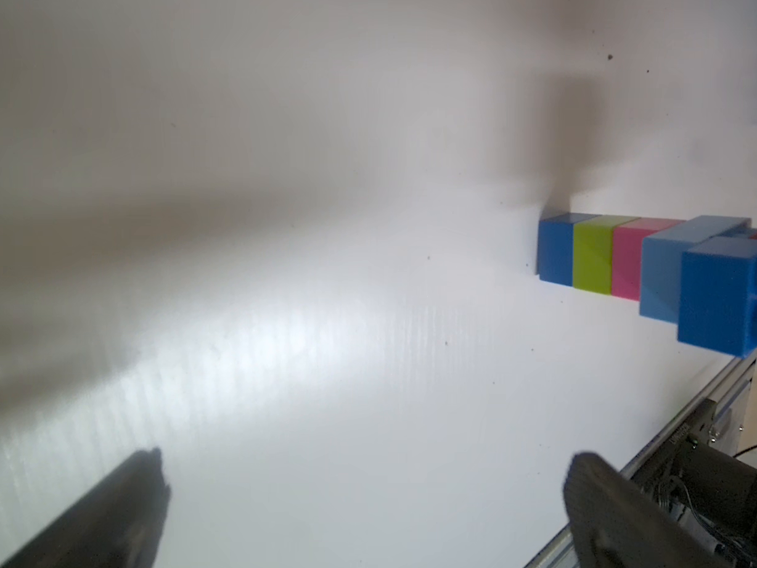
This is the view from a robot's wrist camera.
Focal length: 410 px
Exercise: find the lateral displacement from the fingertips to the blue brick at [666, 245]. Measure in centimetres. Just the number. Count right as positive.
12.1
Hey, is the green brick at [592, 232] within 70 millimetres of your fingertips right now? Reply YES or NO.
NO.
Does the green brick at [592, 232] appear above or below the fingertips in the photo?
Above.
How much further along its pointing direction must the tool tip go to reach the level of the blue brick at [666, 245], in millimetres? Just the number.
85
